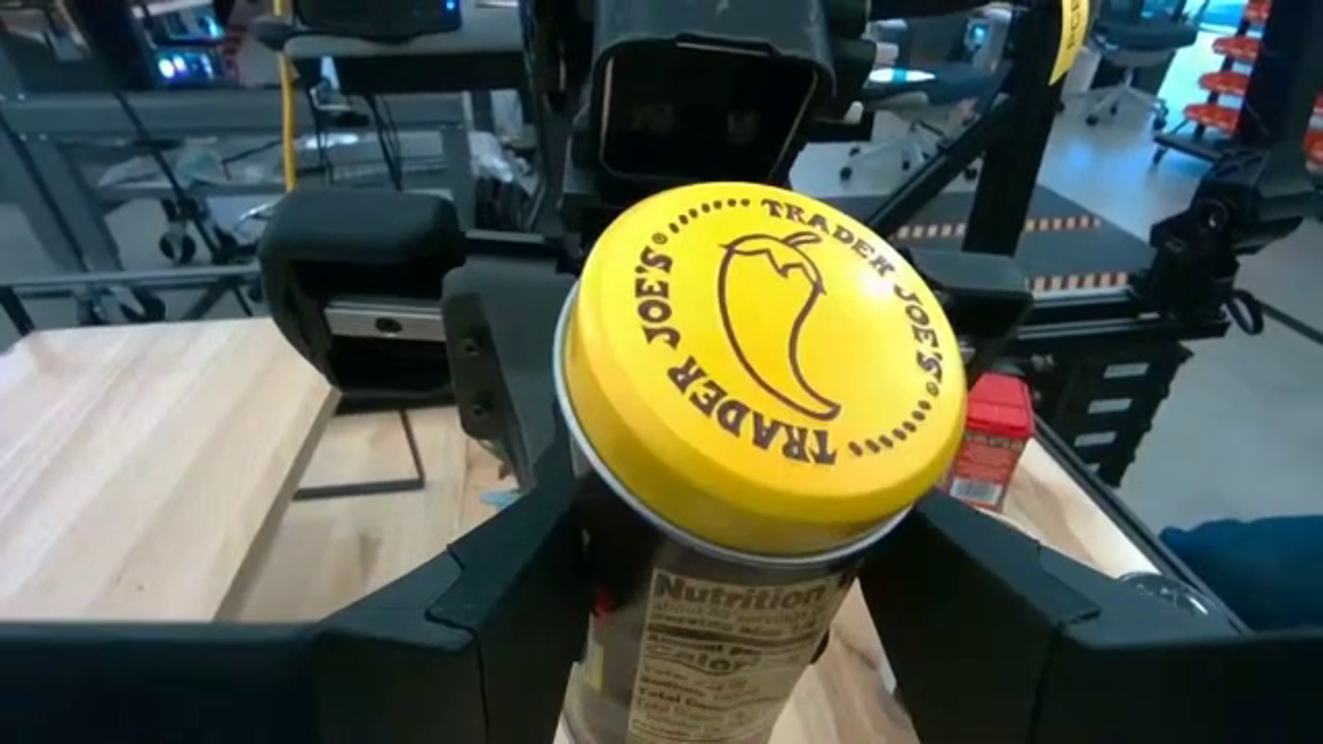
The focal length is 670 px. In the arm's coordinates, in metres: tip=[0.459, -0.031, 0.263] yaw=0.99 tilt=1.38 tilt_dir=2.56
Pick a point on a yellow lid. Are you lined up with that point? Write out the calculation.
Yellow lid: at (770, 356)
Going straight down, the gripper lands at: (728, 496)
Offset right in the picture ≈ 0.003 m
Offset up in the picture ≈ -0.022 m, ignoring height (the point only appears above the landing spot because of the viewpoint)
Picture right, in the arm's axes = (cos(yaw), sin(yaw)) = (cos(0.99), sin(0.99)) = (0.549, 0.836)
Picture up, in the arm's axes = (-sin(yaw), cos(yaw)) = (-0.836, 0.549)
Move = offset right · picture right + offset up · picture up = 0.003 · (0.549, 0.836) + (-0.022) · (-0.836, 0.549) = (0.020, -0.010) m
New position = tip + move = (0.459, -0.031) + (0.020, -0.010) = (0.479, -0.041) m
Length of the move = √(0.020² + (-0.010)²) = 0.022 m
Lined up (within 0.02 m)? 0.022 ≥ 0.02, so no
